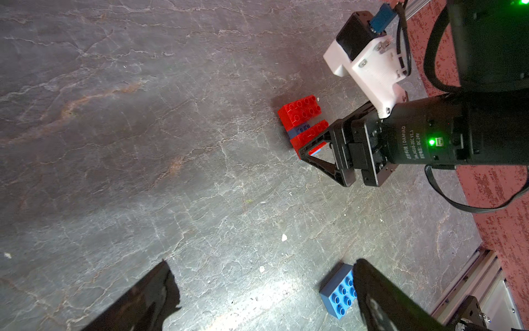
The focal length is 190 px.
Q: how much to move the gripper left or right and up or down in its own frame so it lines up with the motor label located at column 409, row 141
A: The gripper should go 13.5 centimetres right and 2.8 centimetres up.
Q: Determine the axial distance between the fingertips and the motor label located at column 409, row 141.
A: That'd be 9.9 centimetres.
